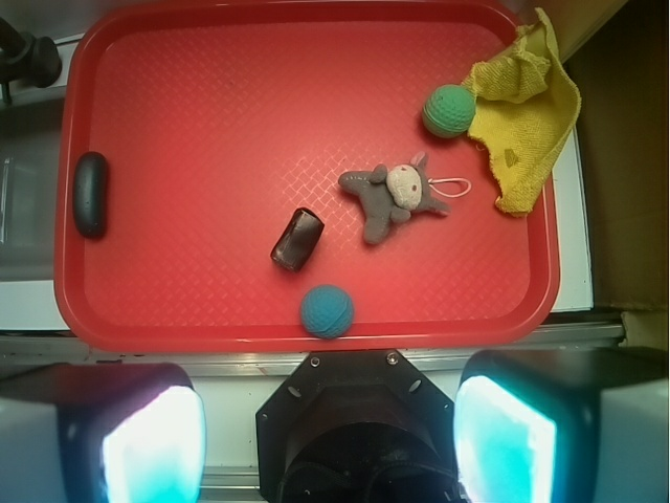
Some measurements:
Operator: the camera and point (490,303) more than 45 cm apart? (yes/no)
Robot: no
Operator: the camera and point (392,60) more than 15 cm apart? (yes/no)
Robot: yes
Operator: the camera and point (221,420) more than 20 cm apart? (yes/no)
Robot: yes
